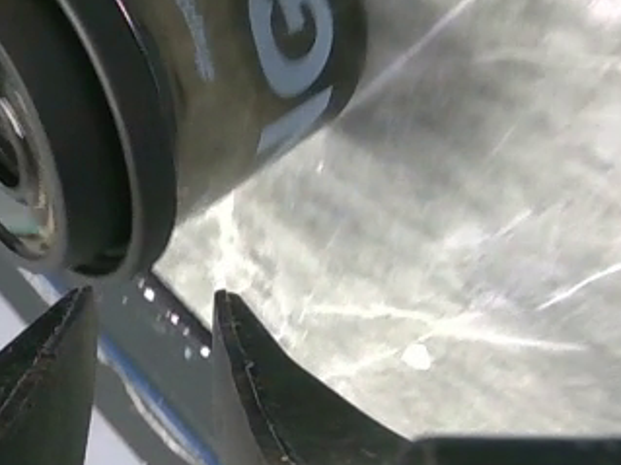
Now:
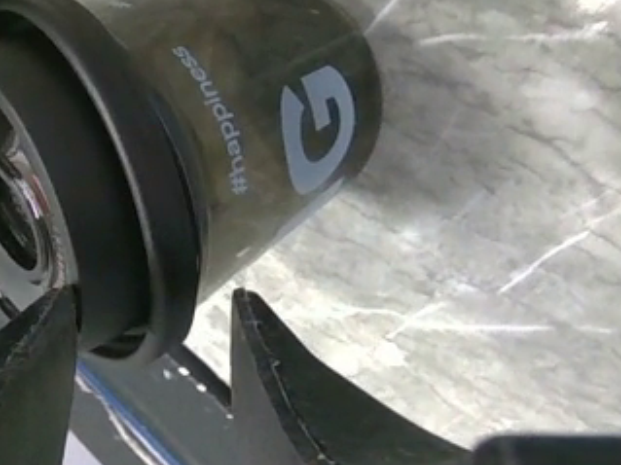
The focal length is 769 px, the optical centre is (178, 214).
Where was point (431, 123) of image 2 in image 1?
[483, 137]
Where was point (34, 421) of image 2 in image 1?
on the gripper
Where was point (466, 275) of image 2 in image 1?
[504, 289]
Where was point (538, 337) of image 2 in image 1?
[573, 356]
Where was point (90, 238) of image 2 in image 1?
moved
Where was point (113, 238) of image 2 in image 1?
moved
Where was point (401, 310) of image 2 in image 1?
[434, 316]
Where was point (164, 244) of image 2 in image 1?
moved
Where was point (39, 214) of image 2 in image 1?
moved
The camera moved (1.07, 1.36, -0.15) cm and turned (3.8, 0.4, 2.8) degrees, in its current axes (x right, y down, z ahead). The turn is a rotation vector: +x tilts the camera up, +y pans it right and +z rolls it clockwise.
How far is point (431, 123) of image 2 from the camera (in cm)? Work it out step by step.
Same point in image 1: (483, 137)
Lens distortion: small
Without the rotation = (483, 137) rotated by (-3.8, -0.4, -2.8) degrees = (472, 174)
Disparity in y = 174 - 123 = 51 px
Pixels from centre = 174 - 214 = -40 px
Depth = (focal length * move down - pixels from centre * move ahead) / disparity = (769 * 1.36 - (-40) * (-0.15)) / 51 = (1045.84 - 6) / 51 = 1039.84 / 51 = 20.4 cm
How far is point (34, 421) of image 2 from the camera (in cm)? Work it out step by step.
Same point in image 1: it moves with the camera, so can't triangulate
Depth ~ 11.0 cm
